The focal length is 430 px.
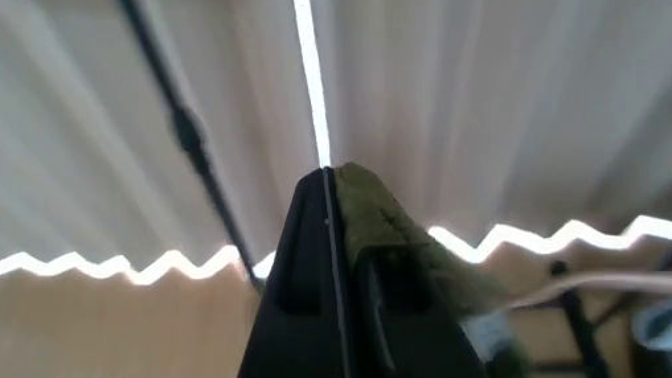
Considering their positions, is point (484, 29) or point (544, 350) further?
point (544, 350)

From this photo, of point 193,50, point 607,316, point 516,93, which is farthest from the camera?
point 607,316

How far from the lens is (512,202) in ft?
3.875

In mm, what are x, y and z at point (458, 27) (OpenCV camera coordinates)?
(205, -276, 754)

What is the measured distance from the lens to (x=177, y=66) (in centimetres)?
74.0

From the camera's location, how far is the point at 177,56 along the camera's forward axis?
2.375 ft

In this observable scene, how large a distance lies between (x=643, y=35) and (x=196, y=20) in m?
0.770

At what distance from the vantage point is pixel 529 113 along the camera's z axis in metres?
0.924

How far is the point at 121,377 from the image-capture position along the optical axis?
1153 mm

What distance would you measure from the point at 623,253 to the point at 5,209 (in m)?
1.710

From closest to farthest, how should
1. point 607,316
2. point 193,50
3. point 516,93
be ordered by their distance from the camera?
point 193,50
point 516,93
point 607,316

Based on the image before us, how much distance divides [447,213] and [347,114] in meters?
0.476

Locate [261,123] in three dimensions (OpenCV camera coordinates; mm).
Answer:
(-158, -136, 882)

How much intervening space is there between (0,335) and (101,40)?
109.3 centimetres

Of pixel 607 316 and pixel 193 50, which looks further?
pixel 607 316

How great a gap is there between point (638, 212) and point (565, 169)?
1.079ft

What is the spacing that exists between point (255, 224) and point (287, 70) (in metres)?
0.499

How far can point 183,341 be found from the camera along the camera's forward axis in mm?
1205

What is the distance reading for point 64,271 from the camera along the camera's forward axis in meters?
1.318

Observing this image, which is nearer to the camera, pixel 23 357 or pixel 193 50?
pixel 193 50

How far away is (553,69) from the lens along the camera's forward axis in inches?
33.07

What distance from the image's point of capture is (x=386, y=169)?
1.035 metres

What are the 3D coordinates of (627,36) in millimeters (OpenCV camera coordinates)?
(509, -268, 796)
